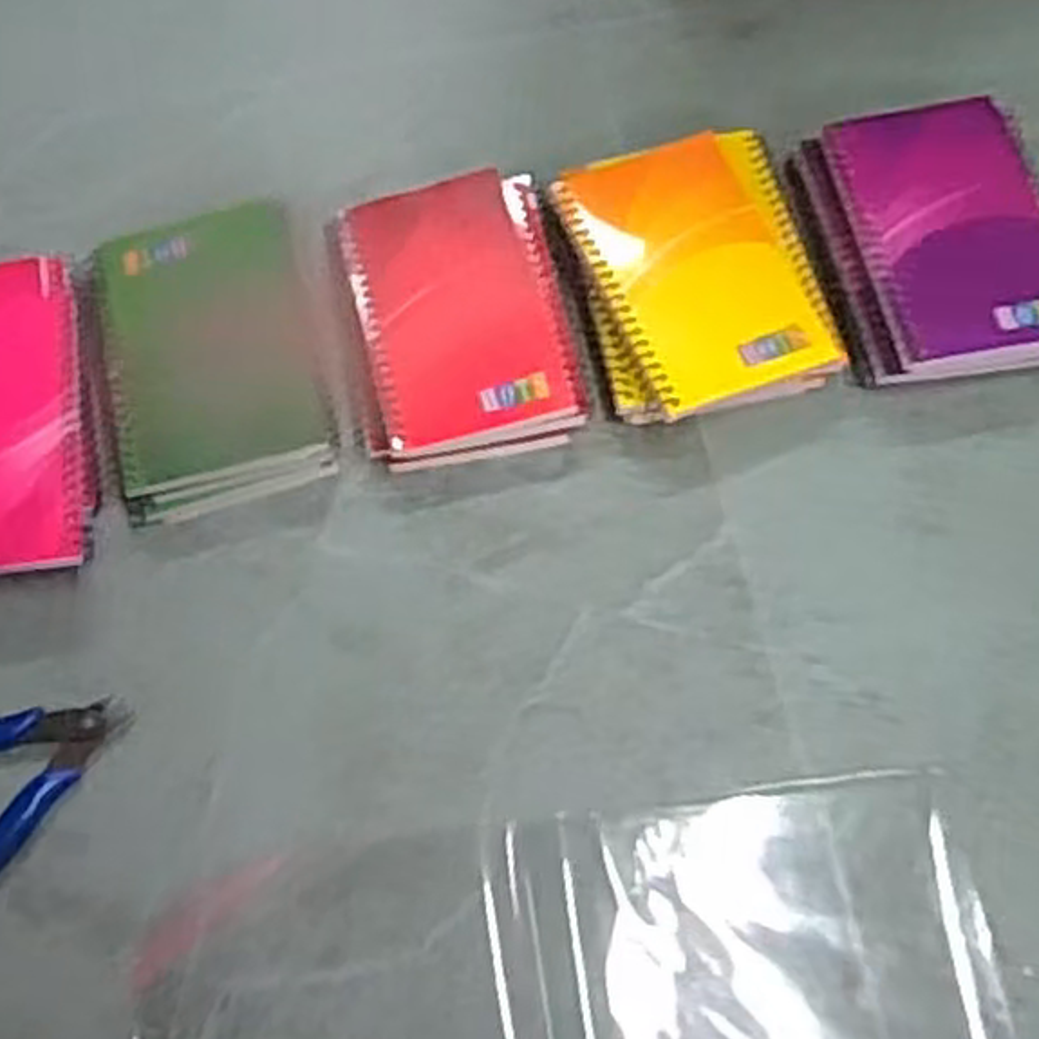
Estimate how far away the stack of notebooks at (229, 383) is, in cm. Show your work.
Endpoints: (175, 222), (237, 501)
Actual size ≈ 12.9 cm
Size in the image = √((237 - 175)² + (501 - 222)²) = 286 px
Focal length ≈ 1270 px
Depth = focal length · actual size / size in the image = 1270 · 12.9 / 286 = 57.3 cm
